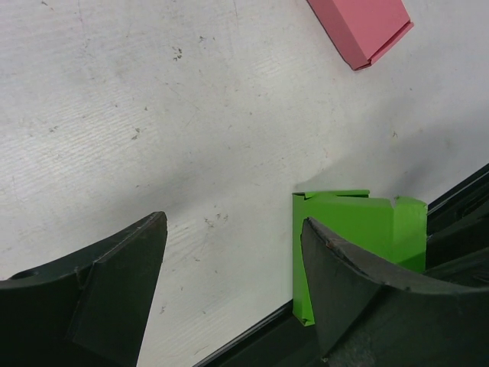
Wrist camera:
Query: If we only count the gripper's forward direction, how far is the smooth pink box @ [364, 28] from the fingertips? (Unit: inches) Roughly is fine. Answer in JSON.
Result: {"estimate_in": 9}
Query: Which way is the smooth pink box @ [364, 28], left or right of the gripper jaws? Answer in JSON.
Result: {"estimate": "right"}
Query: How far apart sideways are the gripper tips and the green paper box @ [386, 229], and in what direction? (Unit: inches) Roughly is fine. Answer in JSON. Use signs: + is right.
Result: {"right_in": 5}
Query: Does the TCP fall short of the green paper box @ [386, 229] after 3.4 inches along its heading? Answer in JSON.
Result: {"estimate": false}
